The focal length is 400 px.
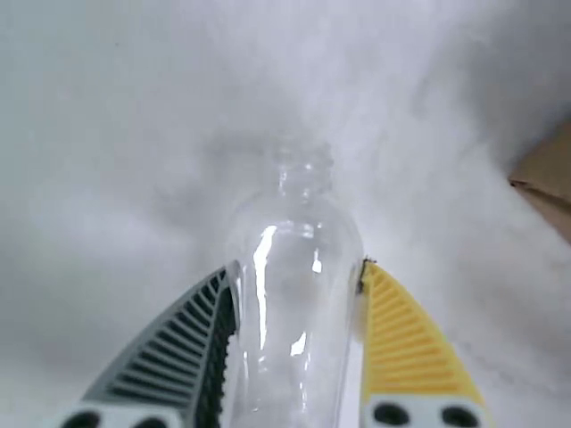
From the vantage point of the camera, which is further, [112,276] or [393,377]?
[112,276]

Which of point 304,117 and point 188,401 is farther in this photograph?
point 304,117

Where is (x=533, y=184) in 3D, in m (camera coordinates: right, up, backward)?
(0.071, 0.008, -0.114)

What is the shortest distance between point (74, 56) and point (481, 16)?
0.104m

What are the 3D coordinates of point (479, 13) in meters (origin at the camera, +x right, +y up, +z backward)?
(0.051, 0.050, -0.102)

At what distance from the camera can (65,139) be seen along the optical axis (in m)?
0.114

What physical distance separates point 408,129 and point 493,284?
6.4 centimetres

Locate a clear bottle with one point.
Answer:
(294, 304)

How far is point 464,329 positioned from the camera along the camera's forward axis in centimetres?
14.5

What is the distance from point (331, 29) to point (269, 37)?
16mm

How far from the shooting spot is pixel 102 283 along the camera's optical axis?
13.5 centimetres

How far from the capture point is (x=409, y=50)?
0.104m

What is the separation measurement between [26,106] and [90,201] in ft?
0.101

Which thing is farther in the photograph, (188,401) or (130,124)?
(130,124)

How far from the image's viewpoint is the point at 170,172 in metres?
0.118

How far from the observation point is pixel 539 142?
0.383ft

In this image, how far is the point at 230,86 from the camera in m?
0.108

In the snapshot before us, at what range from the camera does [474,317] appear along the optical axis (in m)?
0.143
